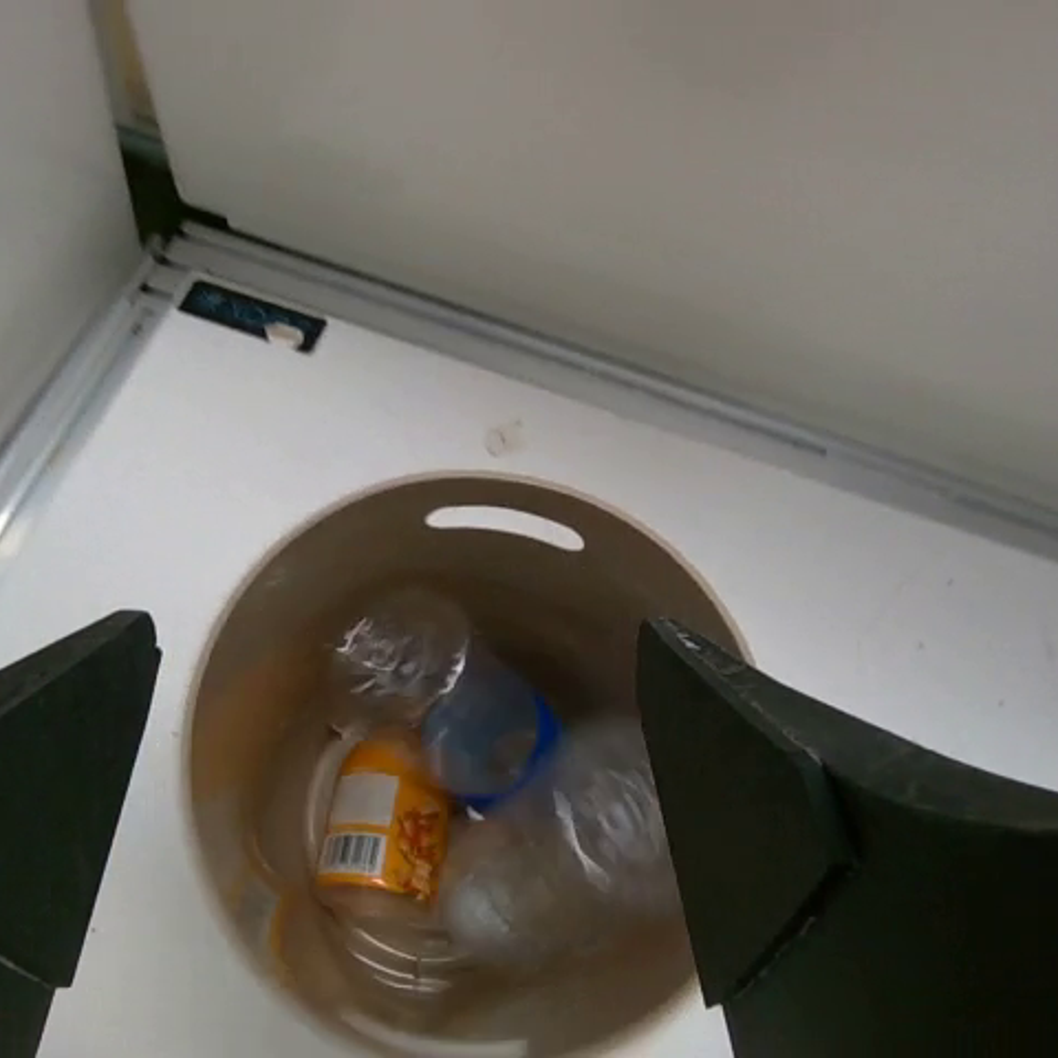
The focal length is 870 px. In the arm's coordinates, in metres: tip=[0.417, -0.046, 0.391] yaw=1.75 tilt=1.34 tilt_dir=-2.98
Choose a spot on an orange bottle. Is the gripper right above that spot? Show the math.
Orange bottle: at (384, 823)
Going straight down, the gripper lands at: (359, 863)
Error right in the image ≈ 0.009 m
Error up in the image ≈ 0.004 m
Image right, in the arm's axes = (cos(yaw), sin(yaw)) = (cos(1.75), sin(1.75)) = (-0.178, 0.984)
Image up, in the arm's axes = (-sin(yaw), cos(yaw)) = (-0.984, -0.178)
Move = error right * image right + error up * image up = 0.009 * (-0.178, 0.984) + 0.004 * (-0.984, -0.178) = (-0.006, 0.008) m
Target = tip + move = (0.417, -0.046) + (-0.006, 0.008) = (0.411, -0.038) m
Distance to move = sqrt((-0.006)^2 + 0.008^2) = 0.010 m
Lined up (within 0.02 m)? 0.010 < 0.02, so yes
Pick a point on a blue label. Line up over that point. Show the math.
Blue label: at (488, 739)
Going straight down, the gripper lands at: (359, 863)
Error right in the image ≈ 0.053 m
Error up in the image ≈ 0.039 m
Image right, in the arm's axes = (cos(yaw), sin(yaw)) = (cos(1.75), sin(1.75)) = (-0.178, 0.984)
Image up, in the arm's axes = (-sin(yaw), cos(yaw)) = (-0.984, -0.178)
Move = error right * image right + error up * image up = 0.053 * (-0.178, 0.984) + 0.039 * (-0.984, -0.178) = (-0.048, 0.045) m
Target = tip + move = (0.417, -0.046) + (-0.048, 0.045) = (0.369, -0.001) m
Distance to move = sqrt((-0.048)^2 + 0.045^2) = 0.066 m
Lined up before moving (within 0.02 m)? 0.066 >= 0.02, so no
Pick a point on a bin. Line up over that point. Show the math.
Bin: at (245, 664)
Going straight down, the gripper lands at: (359, 863)
Error right in the image ≈ -0.047 m
Error up in the image ≈ 0.046 m
Image right, in the arm's axes = (cos(yaw), sin(yaw)) = (cos(1.75), sin(1.75)) = (-0.178, 0.984)
Image up, in the arm's axes = (-sin(yaw), cos(yaw)) = (-0.984, -0.178)
Move = error right * image right + error up * image up = -0.047 * (-0.178, 0.984) + 0.046 * (-0.984, -0.178) = (-0.037, -0.054) m
Target = tip + move = (0.417, -0.046) + (-0.037, -0.054) = (0.380, -0.100) m
Distance to move = sqrt((-0.037)^2 + (-0.054)^2) = 0.065 m
Lined up before moving (within 0.02 m)? 0.065 >= 0.02, so no
